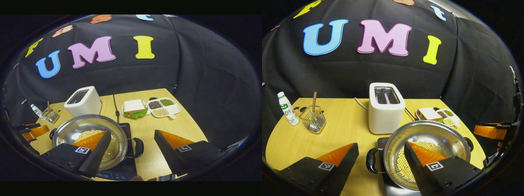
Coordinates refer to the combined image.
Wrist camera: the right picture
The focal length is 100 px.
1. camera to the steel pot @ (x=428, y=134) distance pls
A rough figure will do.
Roughly 29 cm.
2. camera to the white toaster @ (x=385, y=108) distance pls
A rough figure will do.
Roughly 30 cm.
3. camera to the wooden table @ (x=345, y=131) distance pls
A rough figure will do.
Roughly 36 cm.
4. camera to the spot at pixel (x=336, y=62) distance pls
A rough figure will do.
Roughly 53 cm.
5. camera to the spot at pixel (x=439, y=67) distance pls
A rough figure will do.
Roughly 81 cm.
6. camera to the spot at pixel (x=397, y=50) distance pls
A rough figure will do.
Roughly 62 cm.
